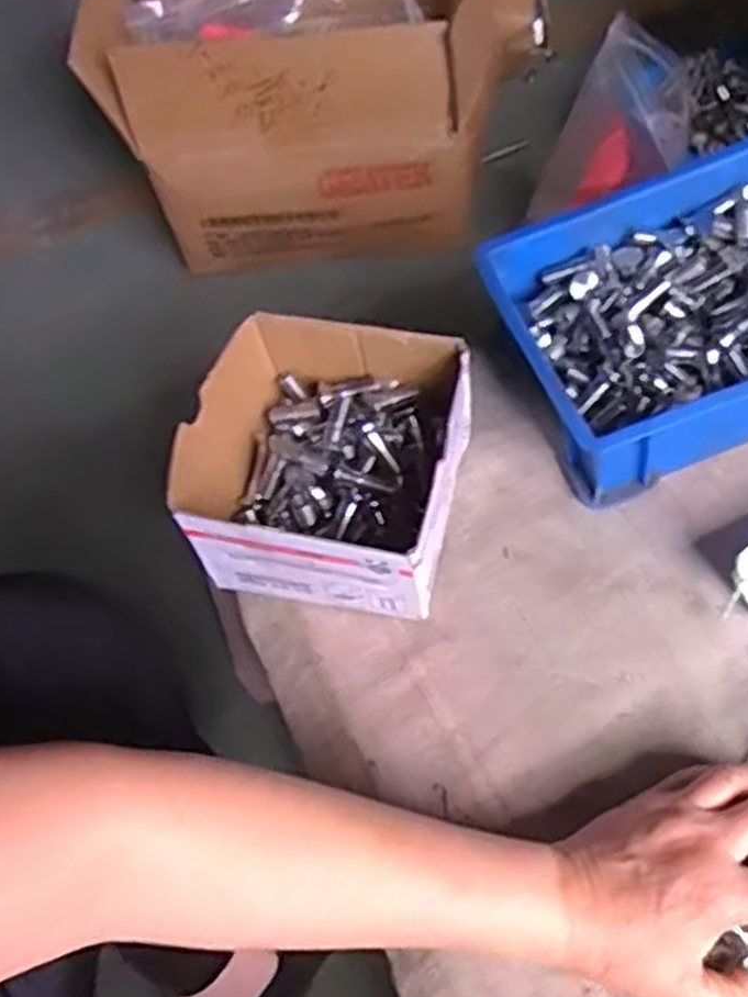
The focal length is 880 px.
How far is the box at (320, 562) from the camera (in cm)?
51.2
